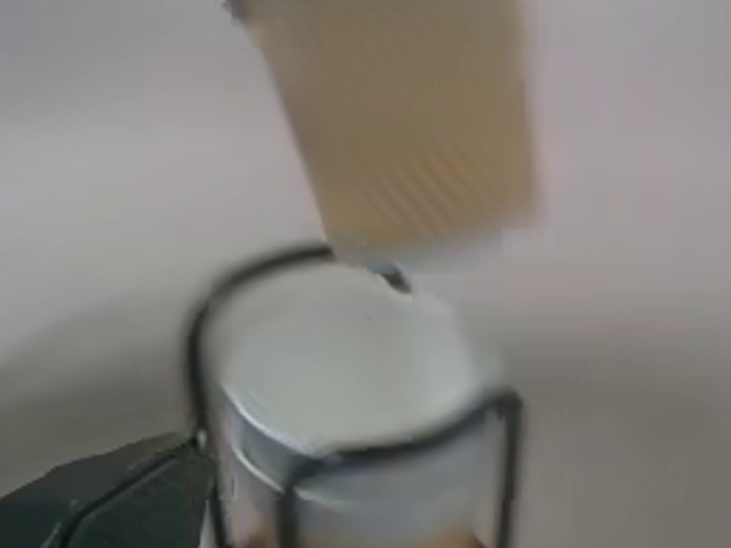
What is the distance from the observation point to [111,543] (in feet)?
0.261

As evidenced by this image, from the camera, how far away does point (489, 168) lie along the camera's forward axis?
26.6 centimetres

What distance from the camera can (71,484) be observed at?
0.278 feet

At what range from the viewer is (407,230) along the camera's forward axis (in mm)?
270
